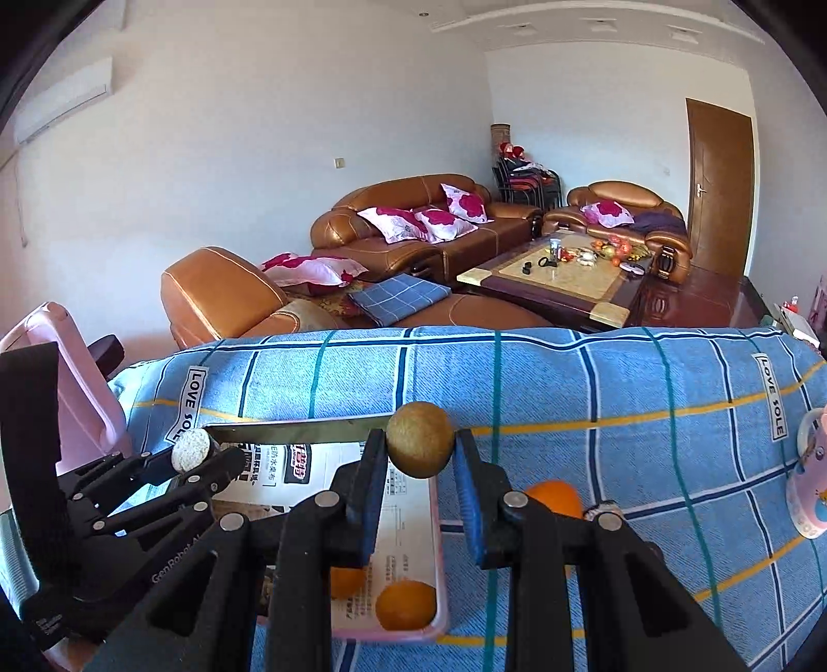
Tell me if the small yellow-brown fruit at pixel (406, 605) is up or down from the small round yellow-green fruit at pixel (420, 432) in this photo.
Down.
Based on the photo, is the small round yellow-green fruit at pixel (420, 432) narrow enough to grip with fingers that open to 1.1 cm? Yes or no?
No.
